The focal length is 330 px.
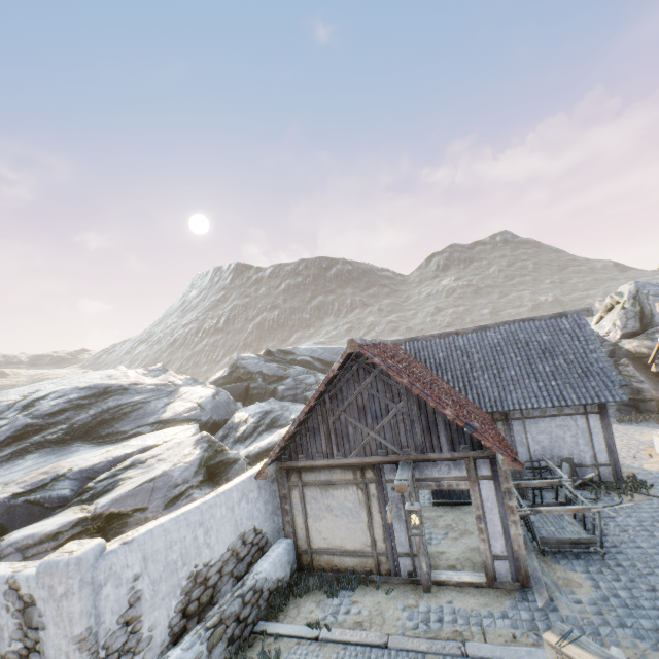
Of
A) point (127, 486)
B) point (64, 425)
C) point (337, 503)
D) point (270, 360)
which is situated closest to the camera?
point (337, 503)

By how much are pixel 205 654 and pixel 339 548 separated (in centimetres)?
355

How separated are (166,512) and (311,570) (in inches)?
175

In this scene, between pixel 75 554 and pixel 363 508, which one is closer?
pixel 75 554

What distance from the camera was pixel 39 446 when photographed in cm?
1534

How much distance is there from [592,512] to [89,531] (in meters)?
13.3

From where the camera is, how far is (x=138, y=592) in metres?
5.81

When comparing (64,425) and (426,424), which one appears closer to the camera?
(426,424)

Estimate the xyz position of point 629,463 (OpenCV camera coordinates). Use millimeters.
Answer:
(11465, 5133, 12586)

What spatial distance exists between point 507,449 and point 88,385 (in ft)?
72.0

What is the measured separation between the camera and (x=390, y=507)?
7.68m

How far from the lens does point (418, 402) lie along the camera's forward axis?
789 centimetres

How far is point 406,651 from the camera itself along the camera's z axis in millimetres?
6242

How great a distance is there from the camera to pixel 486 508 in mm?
7602

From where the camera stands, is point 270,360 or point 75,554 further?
point 270,360

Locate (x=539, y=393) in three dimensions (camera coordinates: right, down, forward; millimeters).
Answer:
(7298, 2242, 11477)

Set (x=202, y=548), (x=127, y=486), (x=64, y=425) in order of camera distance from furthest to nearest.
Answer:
(x=64, y=425) > (x=127, y=486) > (x=202, y=548)

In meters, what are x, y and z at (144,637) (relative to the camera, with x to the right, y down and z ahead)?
(-3.24, 5.40, 5.77)

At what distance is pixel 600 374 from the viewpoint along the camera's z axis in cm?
1122

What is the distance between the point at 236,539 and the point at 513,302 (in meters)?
84.8

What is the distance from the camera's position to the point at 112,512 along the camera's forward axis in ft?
30.7

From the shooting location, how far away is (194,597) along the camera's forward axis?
6.70 m

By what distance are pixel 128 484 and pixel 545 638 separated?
462 inches
